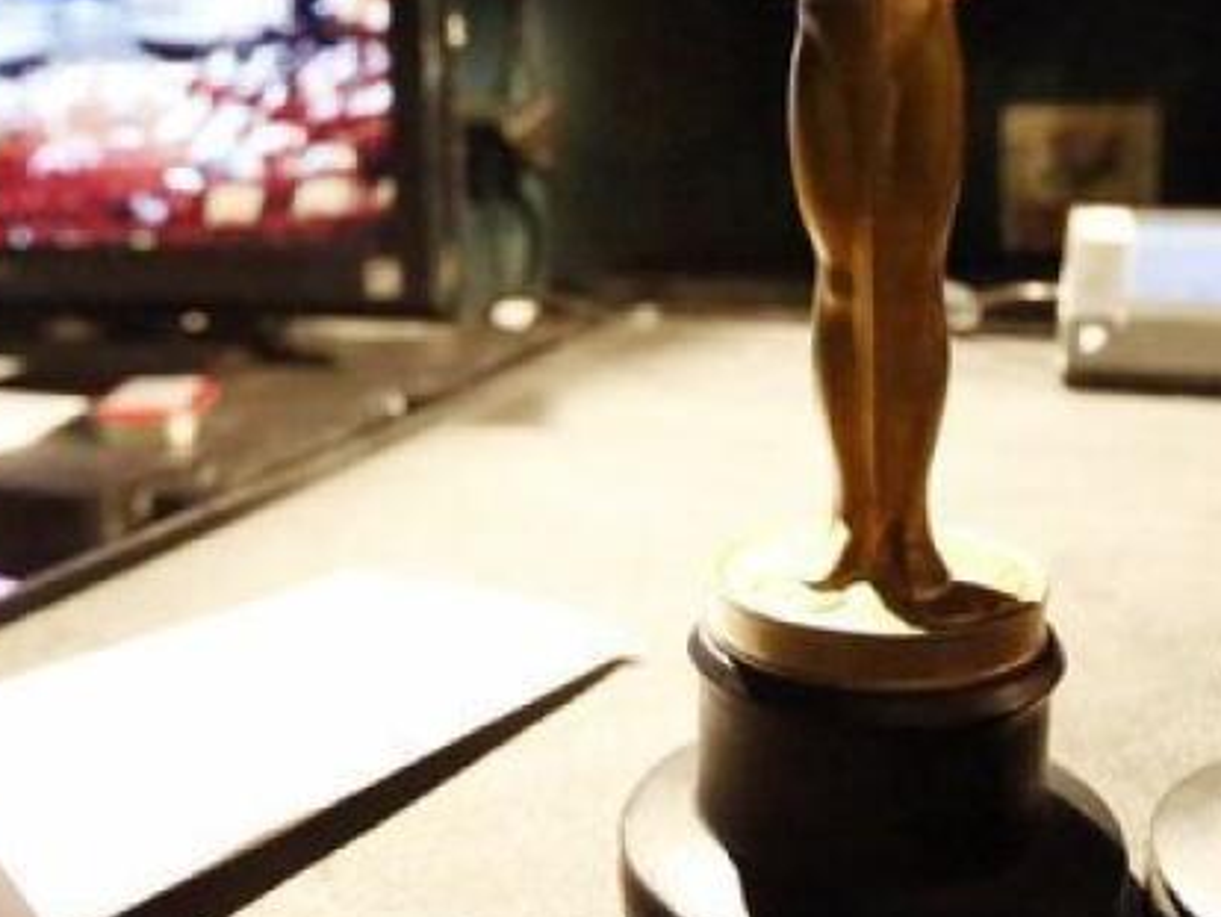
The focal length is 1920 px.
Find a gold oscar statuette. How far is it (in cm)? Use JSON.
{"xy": [871, 602], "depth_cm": 44.7}
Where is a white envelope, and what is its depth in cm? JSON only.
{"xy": [172, 750], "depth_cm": 51.5}
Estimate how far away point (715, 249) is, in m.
1.25
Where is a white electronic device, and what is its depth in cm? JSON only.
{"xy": [1207, 296], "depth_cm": 94.6}
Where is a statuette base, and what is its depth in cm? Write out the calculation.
Pixel: (871, 856)
Endpoints: (623, 844), (1125, 868)
Apparent span = √((1125 − 623)² + (868 − 844)²) = 503 px
Actual span ≈ 11.5 cm
Distance = focal length × actual span ÷ apparent span = 1920 × 11.5 ÷ 503 = 43.9 cm
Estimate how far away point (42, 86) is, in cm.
100.4
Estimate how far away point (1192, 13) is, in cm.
113.7
